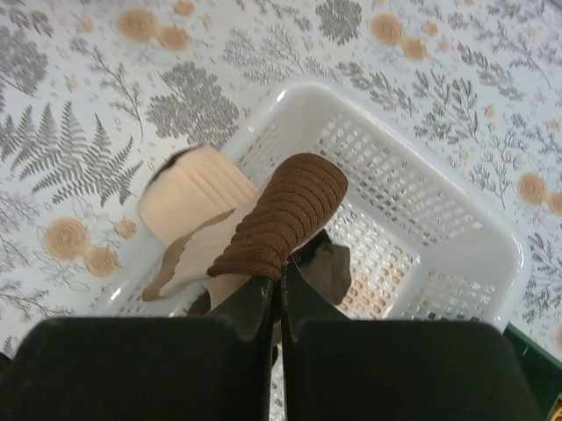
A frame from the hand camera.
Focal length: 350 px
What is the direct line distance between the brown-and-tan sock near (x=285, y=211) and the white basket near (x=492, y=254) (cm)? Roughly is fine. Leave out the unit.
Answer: 26
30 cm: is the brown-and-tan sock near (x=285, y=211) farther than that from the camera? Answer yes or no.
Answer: no
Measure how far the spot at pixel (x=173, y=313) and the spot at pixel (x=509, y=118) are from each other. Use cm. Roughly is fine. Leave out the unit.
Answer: 45
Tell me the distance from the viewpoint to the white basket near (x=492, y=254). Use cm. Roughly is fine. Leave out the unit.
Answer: 30
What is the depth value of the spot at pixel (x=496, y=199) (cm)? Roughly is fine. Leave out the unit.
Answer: 41
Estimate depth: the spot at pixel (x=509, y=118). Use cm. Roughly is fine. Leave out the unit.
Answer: 43
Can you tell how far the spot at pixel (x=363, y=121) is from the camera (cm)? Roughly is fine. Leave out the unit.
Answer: 29
